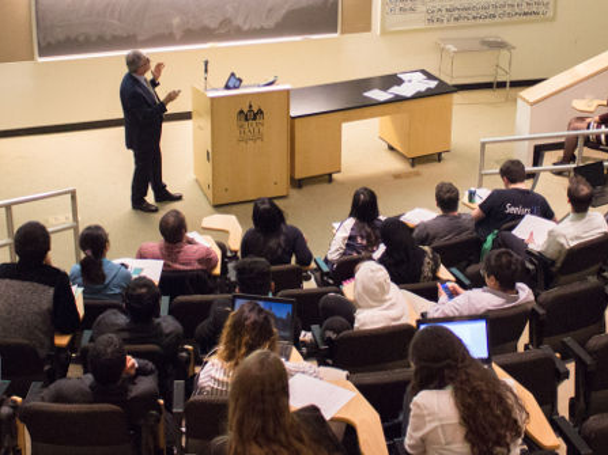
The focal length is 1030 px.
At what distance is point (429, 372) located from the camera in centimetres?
374

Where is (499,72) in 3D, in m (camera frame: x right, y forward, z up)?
(2.39, 12.52, 1.89)

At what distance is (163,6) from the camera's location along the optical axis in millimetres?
10731

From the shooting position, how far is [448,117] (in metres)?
10.1

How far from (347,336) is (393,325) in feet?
0.81

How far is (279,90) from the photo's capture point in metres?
8.96

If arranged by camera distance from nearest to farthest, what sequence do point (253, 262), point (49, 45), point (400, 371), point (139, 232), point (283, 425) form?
1. point (283, 425)
2. point (400, 371)
3. point (253, 262)
4. point (139, 232)
5. point (49, 45)

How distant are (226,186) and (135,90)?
3.84 ft

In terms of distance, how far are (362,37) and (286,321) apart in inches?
285

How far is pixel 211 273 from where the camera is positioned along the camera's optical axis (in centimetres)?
637

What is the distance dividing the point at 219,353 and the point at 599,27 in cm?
944

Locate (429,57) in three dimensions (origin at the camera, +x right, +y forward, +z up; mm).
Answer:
(1479, 12130, 2008)

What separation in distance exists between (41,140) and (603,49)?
6.79m

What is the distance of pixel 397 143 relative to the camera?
10.3 metres

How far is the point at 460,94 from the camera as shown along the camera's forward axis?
12.3 m

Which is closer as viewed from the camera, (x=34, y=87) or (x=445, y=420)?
(x=445, y=420)

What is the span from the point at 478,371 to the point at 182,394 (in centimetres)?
141

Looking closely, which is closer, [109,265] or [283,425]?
[283,425]

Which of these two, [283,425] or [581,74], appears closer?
[283,425]

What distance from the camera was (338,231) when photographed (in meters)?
6.63

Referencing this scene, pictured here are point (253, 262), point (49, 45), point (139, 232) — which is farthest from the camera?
point (49, 45)

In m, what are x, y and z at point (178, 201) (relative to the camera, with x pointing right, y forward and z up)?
(-1.12, 9.27, 0.23)

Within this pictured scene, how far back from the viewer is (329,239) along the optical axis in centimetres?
845
